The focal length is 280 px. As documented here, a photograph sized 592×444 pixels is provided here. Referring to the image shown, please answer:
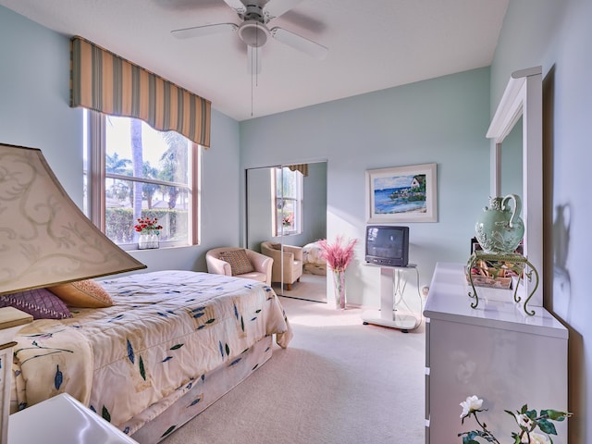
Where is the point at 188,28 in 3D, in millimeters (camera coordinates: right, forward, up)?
(-848, 2182, 1525)

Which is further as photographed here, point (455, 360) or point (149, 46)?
point (149, 46)

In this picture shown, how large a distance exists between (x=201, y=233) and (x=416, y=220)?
9.40 feet

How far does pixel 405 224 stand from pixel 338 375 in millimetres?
2004

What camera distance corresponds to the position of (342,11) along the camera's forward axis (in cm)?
217

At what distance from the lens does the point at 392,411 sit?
1.69 m

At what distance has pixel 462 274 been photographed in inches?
73.3

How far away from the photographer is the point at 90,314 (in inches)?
57.6

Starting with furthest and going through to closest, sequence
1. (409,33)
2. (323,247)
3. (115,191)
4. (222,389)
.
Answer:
1. (323,247)
2. (115,191)
3. (409,33)
4. (222,389)

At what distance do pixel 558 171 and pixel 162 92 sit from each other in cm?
363

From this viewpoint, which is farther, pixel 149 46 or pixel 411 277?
pixel 411 277

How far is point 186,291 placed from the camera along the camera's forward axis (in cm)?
201

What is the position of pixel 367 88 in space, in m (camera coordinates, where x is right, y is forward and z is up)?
(0.91, 3.50, 1.69)

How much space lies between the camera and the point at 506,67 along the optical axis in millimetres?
2164

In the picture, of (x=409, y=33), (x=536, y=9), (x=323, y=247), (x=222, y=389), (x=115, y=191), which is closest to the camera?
(x=536, y=9)

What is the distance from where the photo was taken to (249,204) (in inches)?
185

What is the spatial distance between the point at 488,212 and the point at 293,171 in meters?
3.17

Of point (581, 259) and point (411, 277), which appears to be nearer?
point (581, 259)

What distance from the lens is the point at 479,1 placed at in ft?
6.80

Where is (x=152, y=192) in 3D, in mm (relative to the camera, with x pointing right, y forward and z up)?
(-1762, 3395, 357)

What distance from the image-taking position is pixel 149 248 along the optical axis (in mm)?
3213

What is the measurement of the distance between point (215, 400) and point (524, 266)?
1.86 meters

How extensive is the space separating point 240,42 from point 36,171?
8.45 ft
